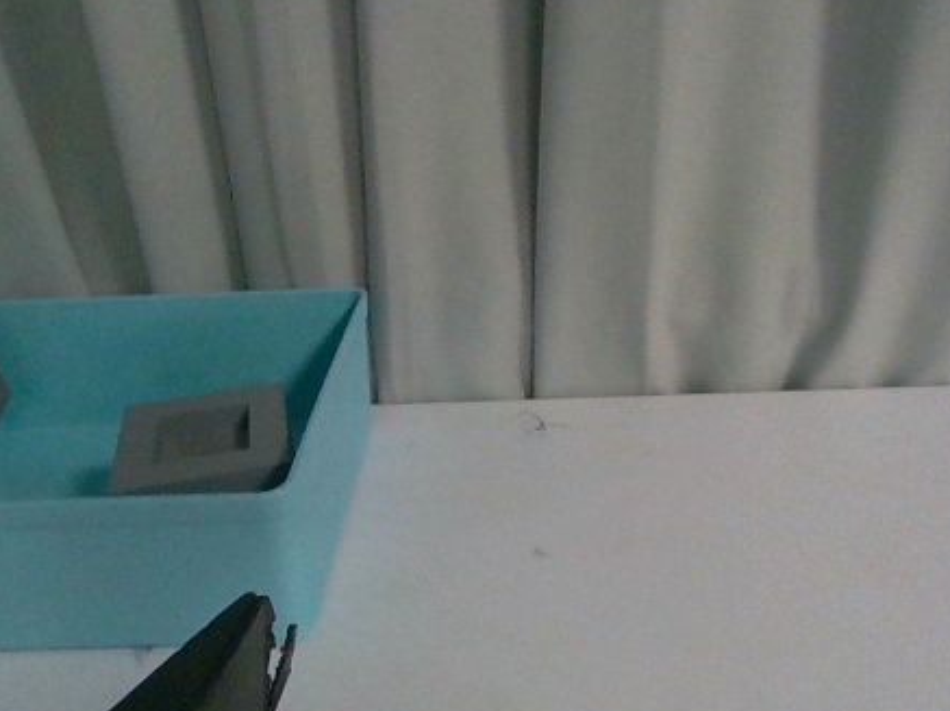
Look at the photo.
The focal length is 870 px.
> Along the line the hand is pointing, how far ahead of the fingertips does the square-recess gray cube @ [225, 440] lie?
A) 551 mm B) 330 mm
B
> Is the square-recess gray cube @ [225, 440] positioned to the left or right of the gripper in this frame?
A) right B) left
B
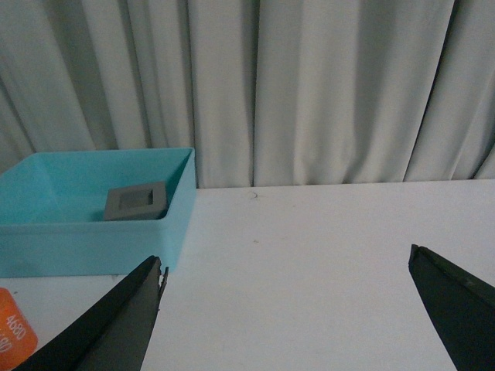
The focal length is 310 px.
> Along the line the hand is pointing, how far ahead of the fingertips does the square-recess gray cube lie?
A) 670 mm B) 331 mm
B
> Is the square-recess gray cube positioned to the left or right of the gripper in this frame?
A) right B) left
B
